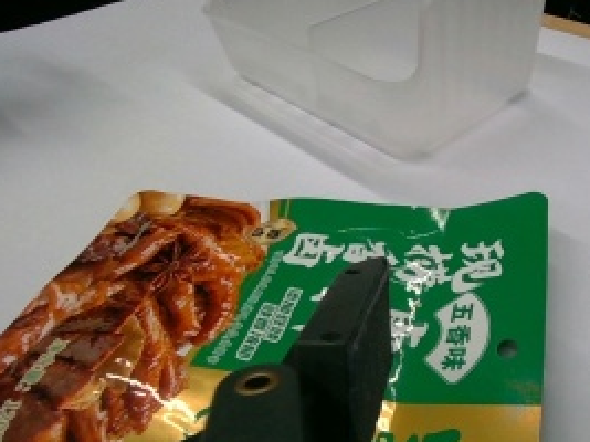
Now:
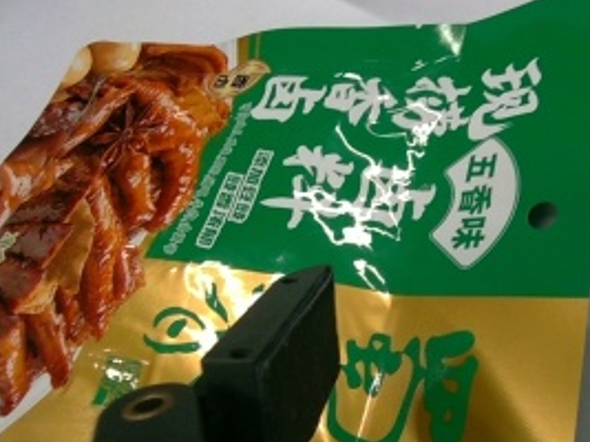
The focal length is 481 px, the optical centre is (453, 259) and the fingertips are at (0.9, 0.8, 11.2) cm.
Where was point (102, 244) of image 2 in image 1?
[151, 352]
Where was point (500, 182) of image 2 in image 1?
[476, 323]
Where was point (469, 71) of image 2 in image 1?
[451, 243]
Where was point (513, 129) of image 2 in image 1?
[485, 287]
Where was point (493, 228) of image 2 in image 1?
[472, 356]
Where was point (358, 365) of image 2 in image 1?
out of view
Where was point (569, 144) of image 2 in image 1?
[524, 301]
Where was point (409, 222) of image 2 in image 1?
[408, 349]
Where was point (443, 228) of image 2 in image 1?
[434, 355]
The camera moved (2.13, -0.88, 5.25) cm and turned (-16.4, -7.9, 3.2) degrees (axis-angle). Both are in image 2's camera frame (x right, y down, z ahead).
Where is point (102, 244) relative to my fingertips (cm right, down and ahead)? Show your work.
In image 1: (151, 352)
Lens distortion: small
Without the rotation = (151, 352) rotated by (16.4, 7.9, -3.2) degrees = (242, 225)
Disparity in x = 242 - 102 = 140 px
Pixels from centre = 242 - 453 = -211 px
Depth = (focal length × move right - pixels from centre × move ahead) / disparity = (481 × 2.13 - (-211) × 5.25) / 140 = (1024.53 - (-1107.75)) / 140 = 2132.28 / 140 = 15.2 cm
Right of the camera = (x - centre x) × depth / focal length = (102 - 453) × 15.2 / 481 = -11.1 cm
Down from the camera = (y - centre y) × depth / focal length = (244 - 259) × 15.2 / 481 = -0.5 cm
Offset = (right, down, depth) - fingertips = (-11.1, -0.5, 15.2) - (0.9, 0.8, 11.2) = (-12.0, -1.3, 4.0) cm
If I closed now, would that point be between the fingertips? no
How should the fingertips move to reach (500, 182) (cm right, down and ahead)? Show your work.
In image 1: (476, 323)
Lens distortion: small
Without the rotation = (476, 323) rotated by (16.4, 7.9, -3.2) degrees = (544, 181)
Disparity in x = 544 - 500 = 44 px
Pixels from centre = 544 - 453 = 91 px
Depth = (focal length × move right - pixels from centre × move ahead) / disparity = (481 × 2.13 - 91 × 5.25) / 44 = (1024.53 - 477.75) / 44 = 546.78 / 44 = 12.4 cm
Right of the camera = (x - centre x) × depth / focal length = (500 - 453) × 12.4 / 481 = 1.2 cm
Down from the camera = (y - centre y) × depth / focal length = (182 - 259) × 12.4 / 481 = -2.0 cm
Offset = (right, down, depth) - fingertips = (1.2, -2.0, 12.4) - (0.9, 0.8, 11.2) = (0.3, -2.8, 1.2) cm
If I closed now, would that point be between the fingertips? no
